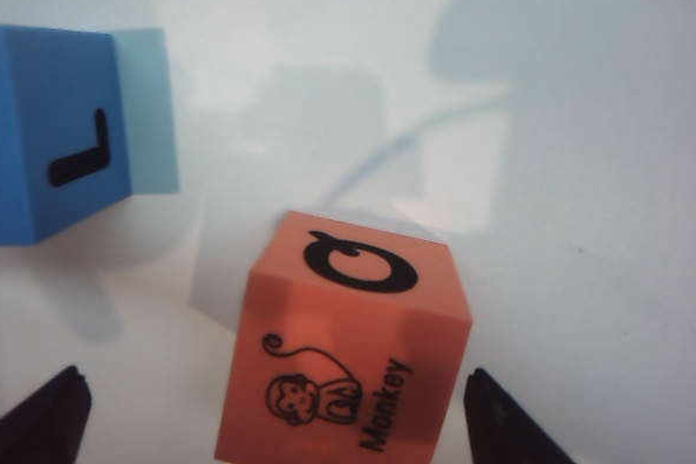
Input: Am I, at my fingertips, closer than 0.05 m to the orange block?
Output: Yes.
